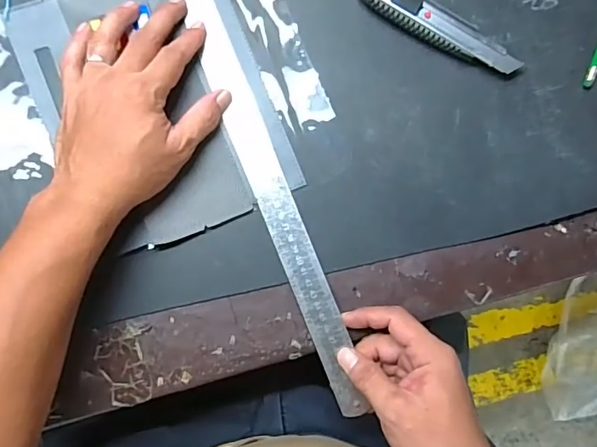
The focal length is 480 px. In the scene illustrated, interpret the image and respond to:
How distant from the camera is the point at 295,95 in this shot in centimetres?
41.1

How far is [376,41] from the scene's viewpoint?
419 millimetres

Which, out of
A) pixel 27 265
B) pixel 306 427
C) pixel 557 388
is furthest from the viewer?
pixel 557 388

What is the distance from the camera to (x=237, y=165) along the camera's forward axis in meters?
0.402

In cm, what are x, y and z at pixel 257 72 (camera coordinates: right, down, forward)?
(-3.3, -12.8, 41.1)

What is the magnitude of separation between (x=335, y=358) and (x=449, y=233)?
140 millimetres

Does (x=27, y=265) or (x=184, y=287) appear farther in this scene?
(x=184, y=287)

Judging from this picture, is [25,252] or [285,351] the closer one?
[25,252]

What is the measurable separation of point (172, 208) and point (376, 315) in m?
0.184

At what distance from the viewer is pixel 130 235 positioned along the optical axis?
15.67 inches

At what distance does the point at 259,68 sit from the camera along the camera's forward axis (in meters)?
0.411

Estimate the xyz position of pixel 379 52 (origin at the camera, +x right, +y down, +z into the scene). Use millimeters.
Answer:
(72, -151, 419)

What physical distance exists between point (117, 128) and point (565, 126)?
0.368 m

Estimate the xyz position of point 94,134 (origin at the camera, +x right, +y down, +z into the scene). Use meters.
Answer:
(-0.141, -0.063, 0.354)

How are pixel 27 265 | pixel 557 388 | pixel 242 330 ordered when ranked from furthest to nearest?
pixel 557 388, pixel 242 330, pixel 27 265

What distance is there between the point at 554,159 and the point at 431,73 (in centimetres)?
13.3

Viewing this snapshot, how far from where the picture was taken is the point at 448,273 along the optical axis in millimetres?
405

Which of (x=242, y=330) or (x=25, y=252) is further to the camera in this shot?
(x=242, y=330)

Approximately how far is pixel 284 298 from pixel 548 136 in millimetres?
269

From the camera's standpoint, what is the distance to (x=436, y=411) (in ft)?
1.102

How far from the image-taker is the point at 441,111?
412mm

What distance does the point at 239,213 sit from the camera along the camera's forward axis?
401 millimetres

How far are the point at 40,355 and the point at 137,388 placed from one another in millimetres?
94
